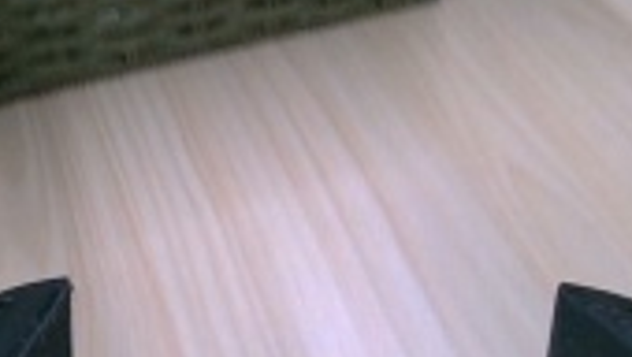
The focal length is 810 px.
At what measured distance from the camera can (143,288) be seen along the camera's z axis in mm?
246

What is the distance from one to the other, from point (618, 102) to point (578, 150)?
0.033 metres

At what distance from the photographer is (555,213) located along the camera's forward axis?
27.7 centimetres

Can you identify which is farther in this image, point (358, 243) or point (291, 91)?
point (291, 91)

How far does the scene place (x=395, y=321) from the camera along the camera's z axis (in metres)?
0.245

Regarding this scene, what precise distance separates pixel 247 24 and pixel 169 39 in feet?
0.103

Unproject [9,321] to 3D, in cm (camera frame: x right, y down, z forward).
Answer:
(-3.2, 1.5, 8.1)

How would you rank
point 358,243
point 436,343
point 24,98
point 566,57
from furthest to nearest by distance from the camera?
point 566,57, point 24,98, point 358,243, point 436,343

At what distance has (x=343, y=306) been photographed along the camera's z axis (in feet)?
0.809

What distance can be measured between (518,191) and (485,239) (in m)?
0.025

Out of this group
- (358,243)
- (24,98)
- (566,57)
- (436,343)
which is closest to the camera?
(436,343)

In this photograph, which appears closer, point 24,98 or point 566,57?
point 24,98

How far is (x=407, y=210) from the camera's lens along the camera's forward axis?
10.79 inches

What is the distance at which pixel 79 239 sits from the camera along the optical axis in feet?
0.844

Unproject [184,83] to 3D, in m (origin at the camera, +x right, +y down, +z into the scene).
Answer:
(-0.051, -0.036, 0.310)

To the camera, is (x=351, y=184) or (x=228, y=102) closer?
(x=351, y=184)

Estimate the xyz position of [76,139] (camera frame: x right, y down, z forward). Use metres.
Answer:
(-0.087, -0.014, 0.287)

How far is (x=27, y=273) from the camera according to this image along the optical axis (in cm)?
24.7

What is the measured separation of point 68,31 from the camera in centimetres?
28.7

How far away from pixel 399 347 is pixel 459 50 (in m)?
0.139

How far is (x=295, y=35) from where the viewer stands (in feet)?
1.091

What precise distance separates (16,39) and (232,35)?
8.2cm

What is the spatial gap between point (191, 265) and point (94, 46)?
97 millimetres
